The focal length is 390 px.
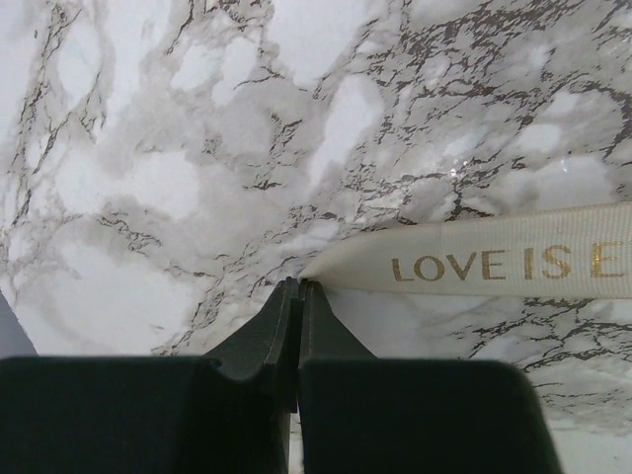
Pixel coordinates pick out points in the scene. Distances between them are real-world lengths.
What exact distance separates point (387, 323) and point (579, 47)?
10.3 centimetres

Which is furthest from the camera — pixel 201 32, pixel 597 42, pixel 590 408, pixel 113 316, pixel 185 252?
pixel 113 316

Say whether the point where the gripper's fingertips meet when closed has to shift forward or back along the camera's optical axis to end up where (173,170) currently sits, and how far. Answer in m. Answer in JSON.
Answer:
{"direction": "forward", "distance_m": 0.020}

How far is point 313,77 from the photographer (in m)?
0.136

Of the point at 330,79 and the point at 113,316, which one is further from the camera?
the point at 113,316

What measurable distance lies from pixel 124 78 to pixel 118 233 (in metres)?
0.073

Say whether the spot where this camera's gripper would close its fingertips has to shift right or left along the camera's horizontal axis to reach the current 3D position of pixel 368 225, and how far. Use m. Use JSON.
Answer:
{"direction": "right", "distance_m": 0.025}

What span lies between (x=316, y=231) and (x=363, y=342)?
1.84 inches

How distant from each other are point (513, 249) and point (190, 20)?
14.5cm

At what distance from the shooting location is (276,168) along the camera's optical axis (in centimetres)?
14.9

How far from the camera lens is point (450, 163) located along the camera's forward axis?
0.406 feet

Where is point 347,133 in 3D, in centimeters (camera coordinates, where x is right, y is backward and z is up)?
(1.0, -13.5, 3.8)

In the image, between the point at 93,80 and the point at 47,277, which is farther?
the point at 47,277

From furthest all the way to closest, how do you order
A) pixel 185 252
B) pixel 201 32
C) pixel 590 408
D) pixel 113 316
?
pixel 113 316
pixel 185 252
pixel 201 32
pixel 590 408

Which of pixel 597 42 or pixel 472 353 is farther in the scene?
pixel 472 353

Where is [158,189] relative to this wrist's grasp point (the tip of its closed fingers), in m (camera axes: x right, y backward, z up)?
(-0.066, -0.026, 0.043)

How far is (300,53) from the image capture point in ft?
0.445

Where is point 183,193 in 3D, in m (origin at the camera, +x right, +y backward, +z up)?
(-0.060, -0.170, 0.021)

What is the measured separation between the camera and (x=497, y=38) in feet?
0.366

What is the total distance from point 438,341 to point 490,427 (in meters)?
0.114

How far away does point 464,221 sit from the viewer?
4.87 inches

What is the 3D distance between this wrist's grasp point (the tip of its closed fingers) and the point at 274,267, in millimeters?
18

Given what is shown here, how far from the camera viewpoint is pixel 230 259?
0.167 metres

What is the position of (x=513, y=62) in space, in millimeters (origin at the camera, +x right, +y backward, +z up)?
(56, -111, 52)

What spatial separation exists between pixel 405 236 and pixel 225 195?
0.077 m

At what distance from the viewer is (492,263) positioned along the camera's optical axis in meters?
0.121

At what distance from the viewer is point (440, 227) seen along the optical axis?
0.413 feet
